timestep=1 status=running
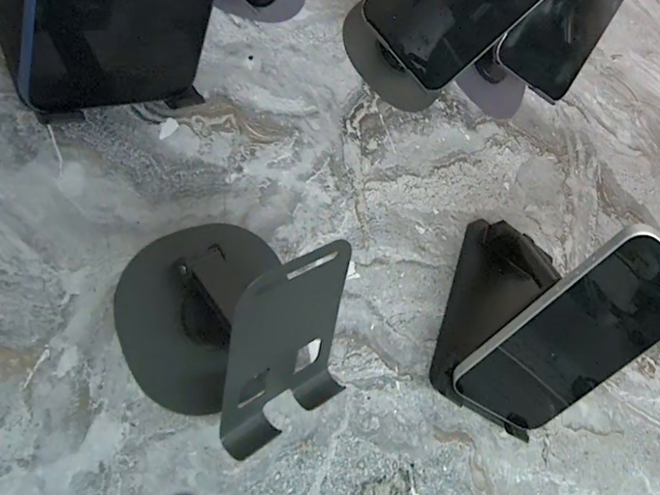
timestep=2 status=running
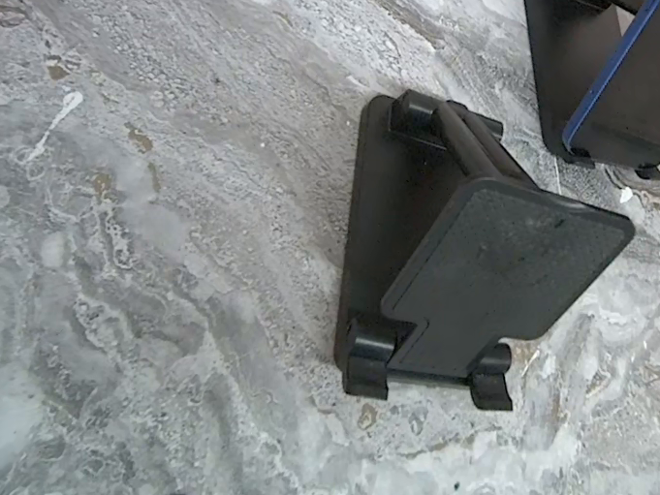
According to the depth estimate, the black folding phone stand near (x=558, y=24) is 0.352 m from the camera.
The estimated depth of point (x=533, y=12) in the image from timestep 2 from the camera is 0.350 m.
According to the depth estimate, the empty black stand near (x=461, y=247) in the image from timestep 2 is 0.209 m from the camera.
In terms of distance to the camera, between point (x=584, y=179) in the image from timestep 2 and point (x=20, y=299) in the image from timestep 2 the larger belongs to point (x=584, y=179) in the image from timestep 2.
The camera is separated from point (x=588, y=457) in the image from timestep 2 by 0.292 m.
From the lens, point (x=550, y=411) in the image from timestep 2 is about 0.292 m away.
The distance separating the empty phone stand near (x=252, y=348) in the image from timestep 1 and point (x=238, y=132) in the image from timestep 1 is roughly 0.134 m.
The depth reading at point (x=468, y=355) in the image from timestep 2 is 0.257 m.
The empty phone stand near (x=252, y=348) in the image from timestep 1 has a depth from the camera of 0.294 m.
